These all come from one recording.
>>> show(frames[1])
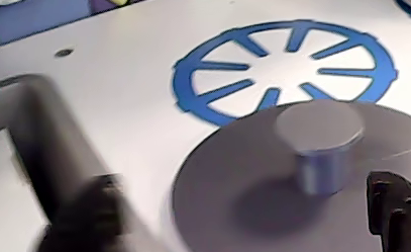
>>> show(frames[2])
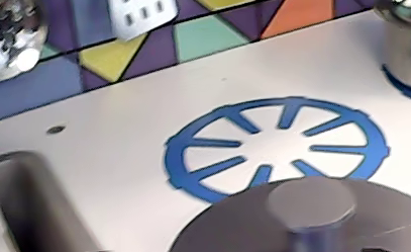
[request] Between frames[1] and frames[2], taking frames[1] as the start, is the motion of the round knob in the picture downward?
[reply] yes
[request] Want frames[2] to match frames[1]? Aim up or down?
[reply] down
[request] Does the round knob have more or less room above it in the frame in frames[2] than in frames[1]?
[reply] more
